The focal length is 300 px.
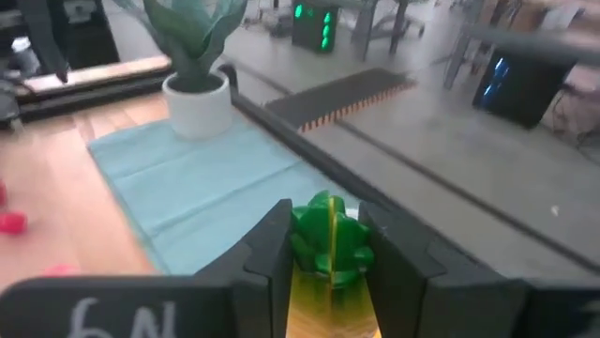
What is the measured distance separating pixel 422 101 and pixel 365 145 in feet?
2.959

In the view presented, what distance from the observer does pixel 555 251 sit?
56.16 inches

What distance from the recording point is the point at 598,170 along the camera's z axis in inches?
76.78

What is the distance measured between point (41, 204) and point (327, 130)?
1.845 metres

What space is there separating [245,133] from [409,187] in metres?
1.430

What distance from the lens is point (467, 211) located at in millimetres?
1598

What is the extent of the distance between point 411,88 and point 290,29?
5.323 feet

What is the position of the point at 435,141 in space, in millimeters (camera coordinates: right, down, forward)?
(944, -175, 2098)

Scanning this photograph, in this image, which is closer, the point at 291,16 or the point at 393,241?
the point at 393,241

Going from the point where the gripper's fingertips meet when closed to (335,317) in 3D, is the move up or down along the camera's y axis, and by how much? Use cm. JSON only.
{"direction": "down", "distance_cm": 2.6}

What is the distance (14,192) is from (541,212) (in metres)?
2.086

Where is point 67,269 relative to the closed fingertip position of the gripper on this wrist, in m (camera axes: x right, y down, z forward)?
(-0.217, 0.073, 0.159)

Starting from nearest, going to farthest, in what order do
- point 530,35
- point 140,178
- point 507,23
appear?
point 140,178, point 530,35, point 507,23

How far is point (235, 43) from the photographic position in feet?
11.126

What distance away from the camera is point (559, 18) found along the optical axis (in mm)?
2518

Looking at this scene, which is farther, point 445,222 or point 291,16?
point 291,16

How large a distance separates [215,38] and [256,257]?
1.367ft

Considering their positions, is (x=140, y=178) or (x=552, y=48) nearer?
(x=140, y=178)

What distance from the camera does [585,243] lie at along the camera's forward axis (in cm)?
147.1

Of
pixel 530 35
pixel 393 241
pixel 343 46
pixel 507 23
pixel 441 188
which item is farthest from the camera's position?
pixel 343 46

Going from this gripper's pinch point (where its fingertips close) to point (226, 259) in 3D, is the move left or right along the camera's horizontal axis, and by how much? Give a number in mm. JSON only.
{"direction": "left", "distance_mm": 26}

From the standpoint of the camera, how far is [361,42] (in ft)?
10.219

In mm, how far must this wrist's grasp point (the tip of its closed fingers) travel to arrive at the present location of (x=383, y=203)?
277

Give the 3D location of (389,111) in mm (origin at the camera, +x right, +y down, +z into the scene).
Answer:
(713, -435, 2390)

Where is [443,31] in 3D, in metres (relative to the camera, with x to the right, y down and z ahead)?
(1.881, -1.749, 3.917)

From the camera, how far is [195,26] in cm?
39.0

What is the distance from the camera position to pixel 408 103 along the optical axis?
251.1cm
